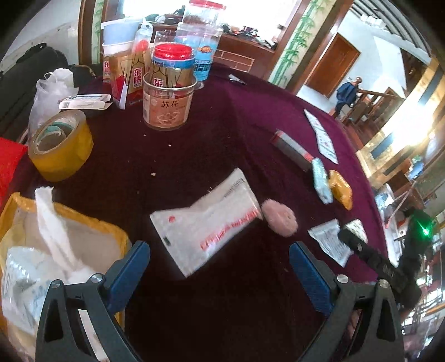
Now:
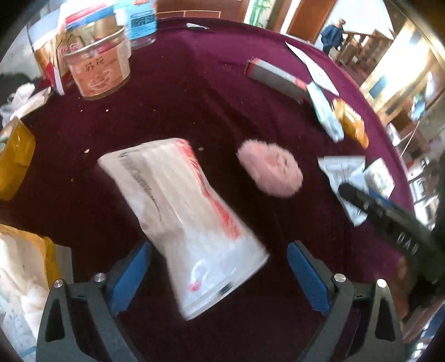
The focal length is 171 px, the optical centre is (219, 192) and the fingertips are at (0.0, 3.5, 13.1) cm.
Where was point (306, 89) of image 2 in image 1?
[311, 162]
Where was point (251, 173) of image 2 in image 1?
[267, 218]
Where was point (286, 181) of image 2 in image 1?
[288, 227]
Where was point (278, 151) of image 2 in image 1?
[285, 209]
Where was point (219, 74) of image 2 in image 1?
[251, 137]
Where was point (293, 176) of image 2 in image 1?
[292, 225]
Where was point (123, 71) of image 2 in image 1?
[185, 116]
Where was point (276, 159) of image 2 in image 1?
[283, 213]
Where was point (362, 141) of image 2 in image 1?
[346, 205]
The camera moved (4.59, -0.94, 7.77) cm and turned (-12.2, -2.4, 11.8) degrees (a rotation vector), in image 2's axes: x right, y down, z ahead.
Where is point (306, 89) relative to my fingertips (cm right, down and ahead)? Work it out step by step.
In image 1: (311, 162)
Lens distortion: too large to triangulate
Estimated depth: about 18.7 cm
Right of the camera: about 12.2 cm
Down from the camera: about -14.5 cm
From the fingertips = (right, down, depth) - fingertips = (12.2, -14.5, 18.7) - (0.0, 3.5, 13.1) = (12.2, -18.0, 5.6) cm
Between the fingers? no
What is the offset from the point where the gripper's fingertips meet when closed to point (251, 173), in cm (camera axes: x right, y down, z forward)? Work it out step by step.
In image 1: (267, 218)
Lens distortion: too large to triangulate
Estimated depth: about 12.4 cm
Right of the camera = (x - centre x) * depth / focal length = (251 - 219) * 12.4 / 171 = 2.3 cm
Down from the camera = (y - centre y) * depth / focal length = (173 - 192) * 12.4 / 171 = -1.4 cm
From the fingertips = (right, down, depth) - fingertips = (2.3, -1.4, 12.4) - (0.0, 3.5, 13.1) = (2.3, -4.9, -0.7) cm
Between the fingers? no
